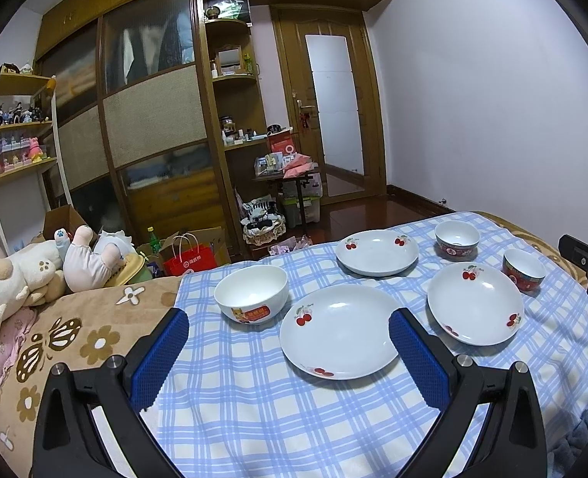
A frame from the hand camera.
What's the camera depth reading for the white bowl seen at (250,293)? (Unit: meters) 0.45
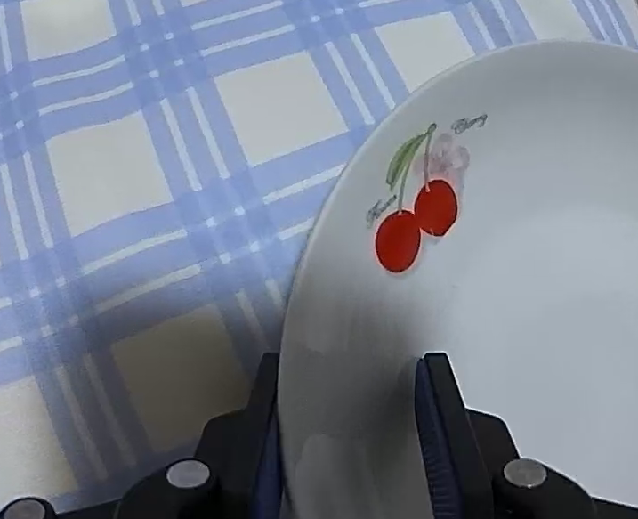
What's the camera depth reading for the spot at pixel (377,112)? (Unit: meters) 0.15
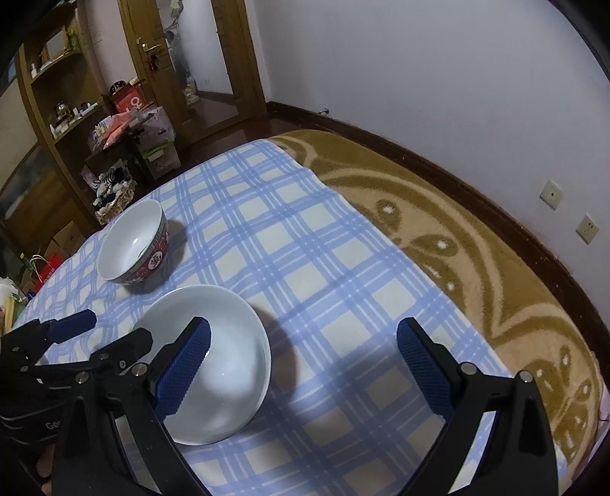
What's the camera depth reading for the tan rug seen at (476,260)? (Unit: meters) 0.20
